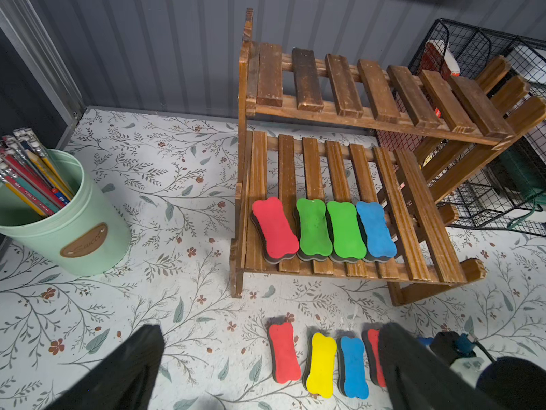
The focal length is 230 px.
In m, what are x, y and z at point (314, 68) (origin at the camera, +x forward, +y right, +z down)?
(0.254, 0.046, -0.141)

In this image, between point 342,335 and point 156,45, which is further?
point 156,45

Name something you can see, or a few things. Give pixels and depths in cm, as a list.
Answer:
- brown wooden shelf (347, 156): 37.7 cm
- red eraser (274, 229): 26.0 cm

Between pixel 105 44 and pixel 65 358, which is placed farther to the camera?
pixel 105 44

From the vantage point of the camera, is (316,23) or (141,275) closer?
(141,275)

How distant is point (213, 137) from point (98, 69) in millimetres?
288

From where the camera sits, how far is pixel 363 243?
270 mm

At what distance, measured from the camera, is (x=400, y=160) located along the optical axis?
15.04 inches

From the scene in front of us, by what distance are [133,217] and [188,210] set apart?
98 millimetres

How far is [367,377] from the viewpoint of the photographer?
351mm

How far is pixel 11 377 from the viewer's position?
0.282 meters

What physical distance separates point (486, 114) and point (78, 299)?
582mm

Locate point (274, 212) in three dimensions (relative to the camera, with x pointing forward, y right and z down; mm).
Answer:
(271, 2, 8)

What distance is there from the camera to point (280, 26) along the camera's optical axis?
46.4 centimetres

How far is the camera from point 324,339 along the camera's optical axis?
350 millimetres

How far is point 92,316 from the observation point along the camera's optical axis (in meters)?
0.331

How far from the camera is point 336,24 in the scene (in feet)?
1.529

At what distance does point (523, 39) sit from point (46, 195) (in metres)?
0.884
